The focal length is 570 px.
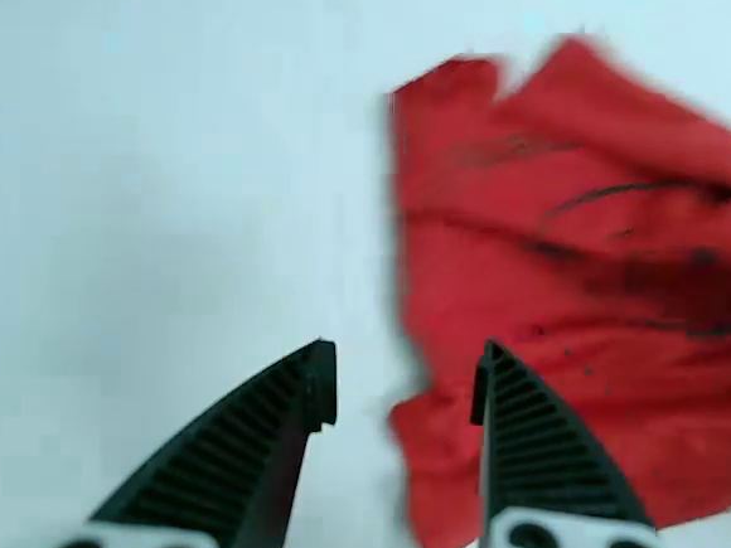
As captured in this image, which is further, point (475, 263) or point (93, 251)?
point (93, 251)

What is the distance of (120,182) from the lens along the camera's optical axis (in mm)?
367

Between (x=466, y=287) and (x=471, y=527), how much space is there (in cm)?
12.2

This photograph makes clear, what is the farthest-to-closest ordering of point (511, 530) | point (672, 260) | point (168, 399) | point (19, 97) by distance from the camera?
point (19, 97) > point (168, 399) > point (672, 260) > point (511, 530)

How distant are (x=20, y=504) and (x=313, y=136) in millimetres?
303

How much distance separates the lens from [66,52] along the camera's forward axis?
0.386 meters

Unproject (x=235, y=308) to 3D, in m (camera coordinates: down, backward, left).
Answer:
(0.020, -0.339, 0.078)

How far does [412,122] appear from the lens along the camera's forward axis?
314 millimetres

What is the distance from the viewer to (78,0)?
38.6 cm

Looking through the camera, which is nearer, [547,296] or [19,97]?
[547,296]

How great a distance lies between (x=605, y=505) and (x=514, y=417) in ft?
0.077

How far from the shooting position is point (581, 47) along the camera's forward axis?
0.973ft

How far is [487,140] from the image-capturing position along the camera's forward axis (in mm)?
306

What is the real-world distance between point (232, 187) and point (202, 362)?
0.351 ft

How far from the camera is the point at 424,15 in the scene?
32.0 centimetres

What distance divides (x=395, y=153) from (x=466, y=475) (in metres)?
0.177

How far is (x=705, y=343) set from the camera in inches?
10.69

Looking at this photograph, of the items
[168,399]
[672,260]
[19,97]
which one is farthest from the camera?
[19,97]

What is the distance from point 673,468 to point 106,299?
13.12 inches

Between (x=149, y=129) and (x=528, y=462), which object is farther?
(x=149, y=129)

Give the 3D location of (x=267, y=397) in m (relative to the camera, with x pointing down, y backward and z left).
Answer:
(0.024, -0.112, 0.019)

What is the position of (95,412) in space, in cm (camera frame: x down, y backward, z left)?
(8.7, -35.9, 17.0)

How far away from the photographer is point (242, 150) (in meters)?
0.345
